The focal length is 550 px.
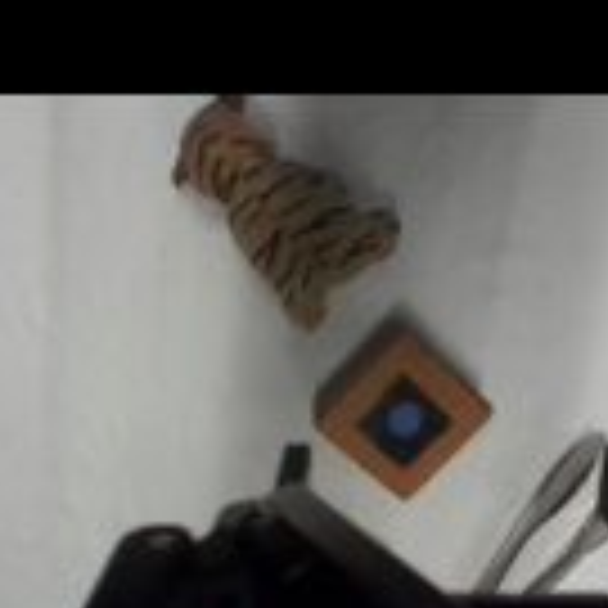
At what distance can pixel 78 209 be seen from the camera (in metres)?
0.381

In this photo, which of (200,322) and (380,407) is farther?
(200,322)

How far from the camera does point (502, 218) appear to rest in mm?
382

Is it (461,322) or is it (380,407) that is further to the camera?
(461,322)

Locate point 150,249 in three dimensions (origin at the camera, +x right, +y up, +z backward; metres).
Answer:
(-0.102, 0.035, -0.384)

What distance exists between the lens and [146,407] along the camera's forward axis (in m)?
0.399

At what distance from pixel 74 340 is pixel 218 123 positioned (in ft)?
0.578

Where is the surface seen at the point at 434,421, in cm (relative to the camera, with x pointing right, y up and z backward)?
(8.9, -8.0, -35.9)

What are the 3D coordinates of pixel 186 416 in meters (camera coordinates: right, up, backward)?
(-0.085, -0.083, -0.399)

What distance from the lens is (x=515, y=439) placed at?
0.403 meters

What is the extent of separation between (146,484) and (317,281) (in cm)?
21.8

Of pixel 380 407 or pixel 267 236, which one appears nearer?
pixel 267 236

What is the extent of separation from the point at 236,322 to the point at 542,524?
0.292 m

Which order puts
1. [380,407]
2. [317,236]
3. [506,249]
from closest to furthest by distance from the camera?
[317,236]
[380,407]
[506,249]

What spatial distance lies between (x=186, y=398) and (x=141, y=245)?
0.110 meters

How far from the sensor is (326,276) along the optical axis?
0.308 m

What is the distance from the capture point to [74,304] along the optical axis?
389 millimetres

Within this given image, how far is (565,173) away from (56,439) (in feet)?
1.333

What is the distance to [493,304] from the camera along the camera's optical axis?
1.276ft

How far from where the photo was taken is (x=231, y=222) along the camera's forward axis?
1.088 ft

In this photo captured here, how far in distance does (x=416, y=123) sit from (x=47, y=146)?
0.236 meters

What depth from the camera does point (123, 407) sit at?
39.8cm

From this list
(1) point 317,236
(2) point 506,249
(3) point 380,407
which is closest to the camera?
(1) point 317,236
